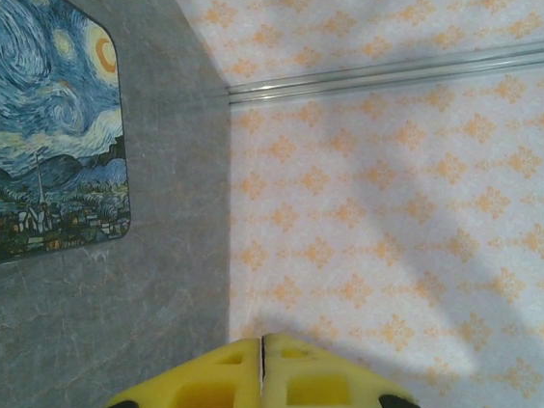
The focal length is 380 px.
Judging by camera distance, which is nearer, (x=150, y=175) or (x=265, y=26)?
(x=150, y=175)

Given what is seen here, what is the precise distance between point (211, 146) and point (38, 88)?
0.46 metres

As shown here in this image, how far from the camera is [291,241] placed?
719 mm

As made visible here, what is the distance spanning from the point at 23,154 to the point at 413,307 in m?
0.63

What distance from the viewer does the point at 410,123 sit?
2.404ft

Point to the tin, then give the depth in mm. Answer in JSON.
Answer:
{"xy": [38, 125], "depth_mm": 168}

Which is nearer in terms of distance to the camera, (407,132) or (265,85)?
(407,132)

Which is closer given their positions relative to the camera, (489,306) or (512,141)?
(489,306)

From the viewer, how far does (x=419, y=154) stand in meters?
0.71

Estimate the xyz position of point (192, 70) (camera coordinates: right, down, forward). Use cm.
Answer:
(-12.0, -20.0, 57.2)

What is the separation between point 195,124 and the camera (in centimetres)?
56.3

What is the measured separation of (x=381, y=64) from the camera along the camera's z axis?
0.74 meters

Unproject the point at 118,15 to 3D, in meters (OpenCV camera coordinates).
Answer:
(-0.154, -0.189, 0.379)

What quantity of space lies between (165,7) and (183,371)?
1.716ft

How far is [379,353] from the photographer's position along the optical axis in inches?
25.10

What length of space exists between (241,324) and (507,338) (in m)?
0.44

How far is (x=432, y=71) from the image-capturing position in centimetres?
72.6

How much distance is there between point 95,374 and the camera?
30.1 centimetres
